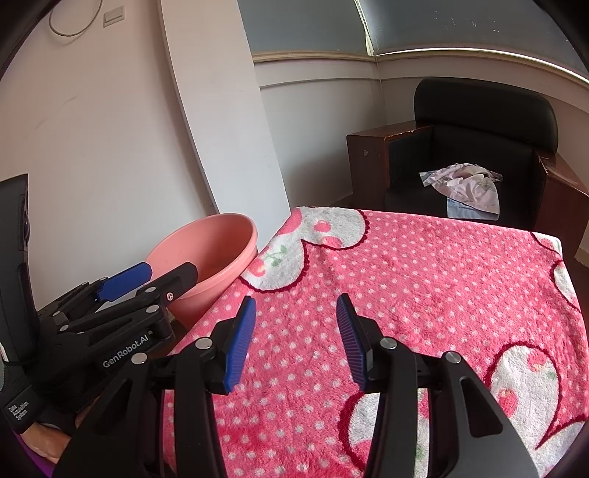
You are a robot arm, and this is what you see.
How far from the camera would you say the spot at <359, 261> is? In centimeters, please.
29.8 centimeters
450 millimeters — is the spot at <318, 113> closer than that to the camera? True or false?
false
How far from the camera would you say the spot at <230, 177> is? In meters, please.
0.749 meters
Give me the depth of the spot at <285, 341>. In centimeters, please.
22.3 centimeters
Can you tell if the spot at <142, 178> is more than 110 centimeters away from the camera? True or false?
false
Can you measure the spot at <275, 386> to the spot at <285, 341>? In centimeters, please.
5.2 centimeters
